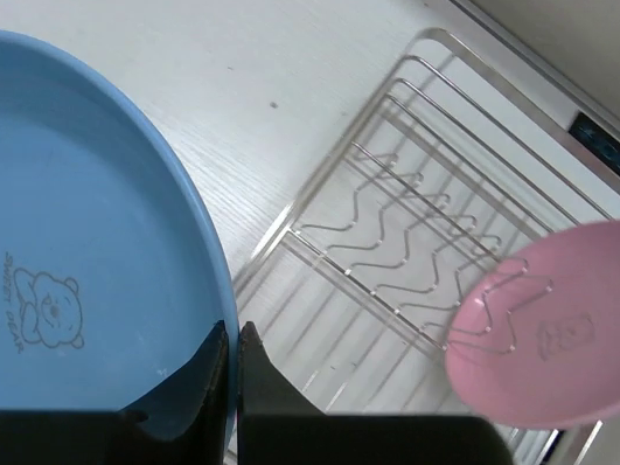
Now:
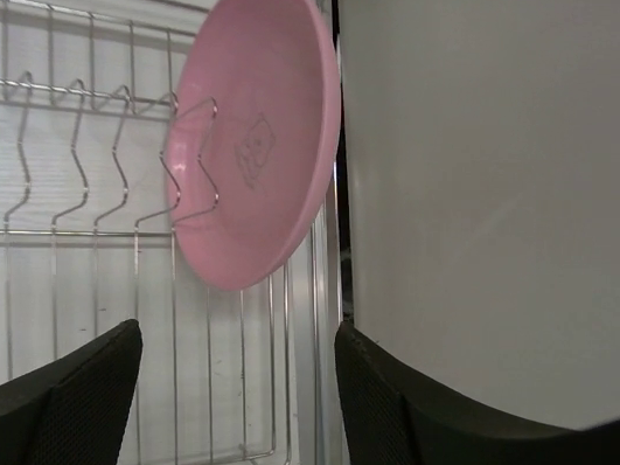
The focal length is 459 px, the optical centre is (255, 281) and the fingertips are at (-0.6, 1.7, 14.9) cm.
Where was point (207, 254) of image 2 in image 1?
[465, 380]
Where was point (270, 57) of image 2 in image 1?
out of view
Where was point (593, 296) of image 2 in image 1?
out of view
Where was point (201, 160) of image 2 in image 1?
[511, 315]
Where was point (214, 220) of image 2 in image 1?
[483, 360]
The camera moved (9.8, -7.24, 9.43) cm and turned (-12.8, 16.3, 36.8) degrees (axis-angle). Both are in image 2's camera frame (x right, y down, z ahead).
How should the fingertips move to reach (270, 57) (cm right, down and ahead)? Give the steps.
Same point in image 1: out of view, so can't triangulate
Estimated depth: about 28.4 cm
Right of the camera = (x - centre x) * depth / focal length = (270 - 255) * 28.4 / 459 = 0.9 cm
Down from the camera = (y - centre y) * depth / focal length = (57 - 281) * 28.4 / 459 = -13.9 cm
From the fingertips = (right, down, depth) - fingertips = (0.9, -13.9, 28.4) - (-0.6, 1.7, 14.9) = (1.5, -15.6, 13.5) cm
Between the fingers? no
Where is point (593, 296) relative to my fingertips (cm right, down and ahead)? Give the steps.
Same point in image 1: out of view, so can't triangulate
Estimated depth: about 28.1 cm
Right of the camera: about 21.0 cm
Down from the camera: about 0.9 cm
From the fingertips = (right, down, depth) - fingertips = (21.0, 0.9, 28.1) - (-0.6, 1.7, 14.9) = (21.6, -0.8, 13.2) cm
Between the fingers? no
